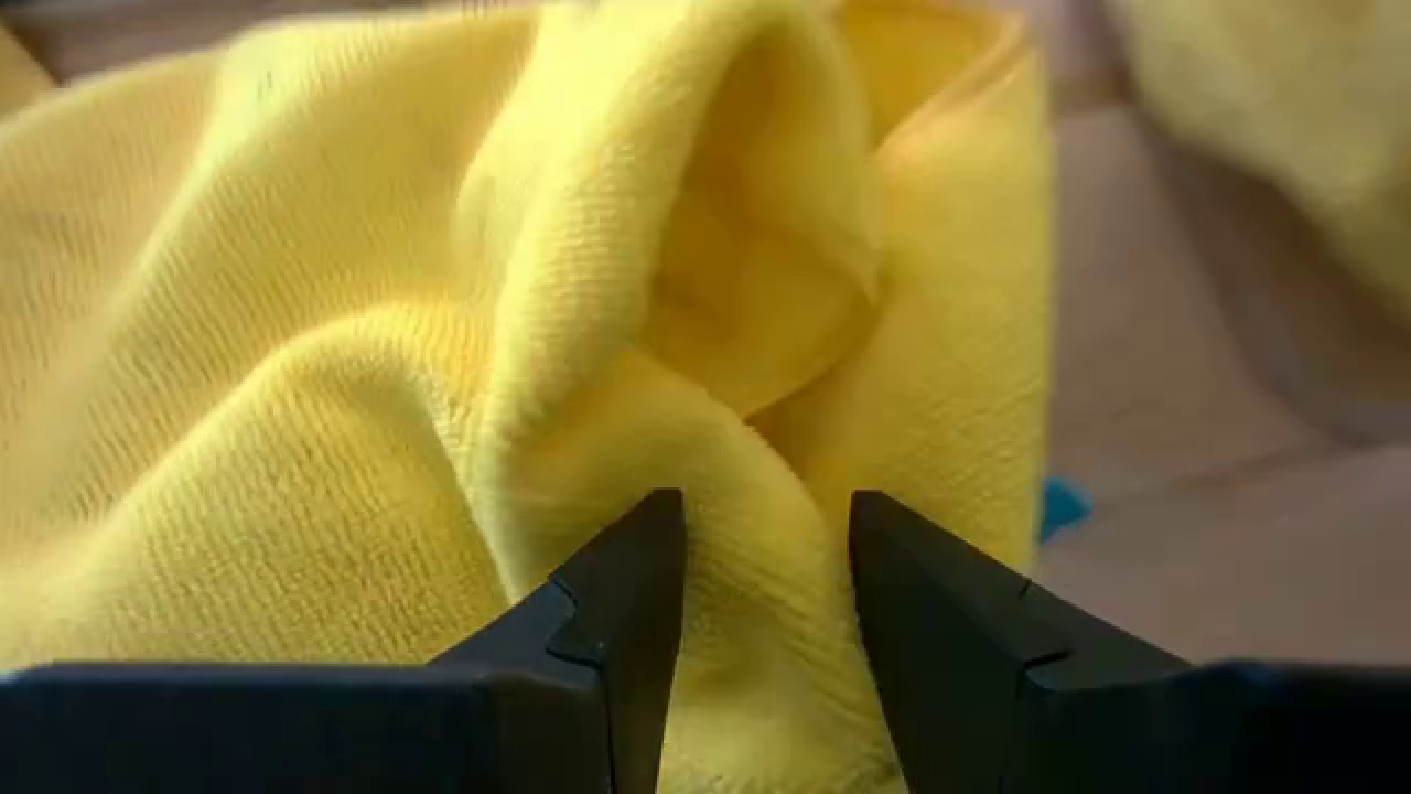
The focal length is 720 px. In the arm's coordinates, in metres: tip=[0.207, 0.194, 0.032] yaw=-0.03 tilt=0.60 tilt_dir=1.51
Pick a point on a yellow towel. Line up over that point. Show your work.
Yellow towel: at (1290, 100)
Where the gripper would land: (776, 528)
Error right in the image ≈ 0.111 m
Error up in the image ≈ 0.089 m
Image right, in the arm's axes = (cos(yaw), sin(yaw)) = (cos(-0.03), sin(-0.03)) = (1.000, -0.030)
Image up, in the arm's axes = (-sin(yaw), cos(yaw)) = (0.030, 1.000)
Move = error right × image right + error up × image up = 0.111 × (1.000, -0.030) + 0.089 × (0.030, 1.000) = (0.114, 0.086) m
Target = tip + move = (0.207, 0.194) + (0.114, 0.086) = (0.321, 0.280) m
Distance to move = √(0.114² + 0.086²) = 0.143 m
Lined up before the move (within 0.02 m)? 0.143 ≥ 0.02, so no
